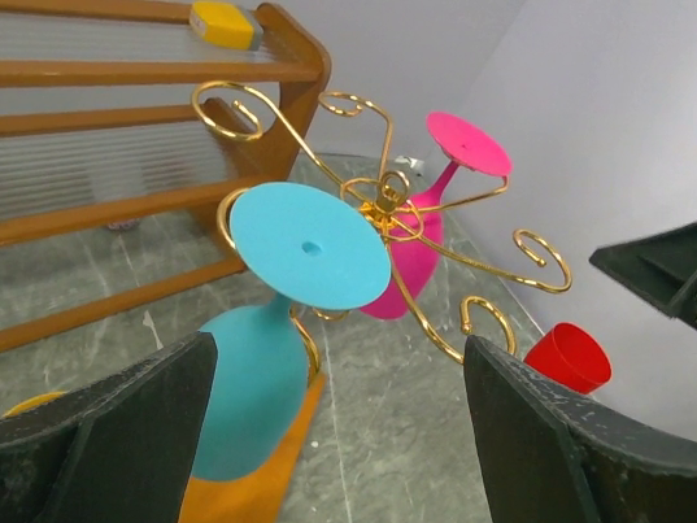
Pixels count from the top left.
> Say the depth of the spot at pixel (x=408, y=440).
[A] 58.9 cm
[B] 119.5 cm
[C] 29.0 cm
[D] 242.4 cm
[A] 58.9 cm
> Need to know the nearer one: the spot at pixel (x=458, y=99) or the spot at pixel (x=370, y=479).
[A] the spot at pixel (x=458, y=99)
[B] the spot at pixel (x=370, y=479)
[B] the spot at pixel (x=370, y=479)
> For this image, is the camera closer to the spot at pixel (x=72, y=498) or not, when compared with the spot at pixel (x=271, y=136)?
[A] No
[B] Yes
[B] Yes
> Is the spot at pixel (x=548, y=158) farther from the camera than the spot at pixel (x=663, y=378), or is it the other way around?
[A] the spot at pixel (x=548, y=158)
[B] the spot at pixel (x=663, y=378)
[A] the spot at pixel (x=548, y=158)
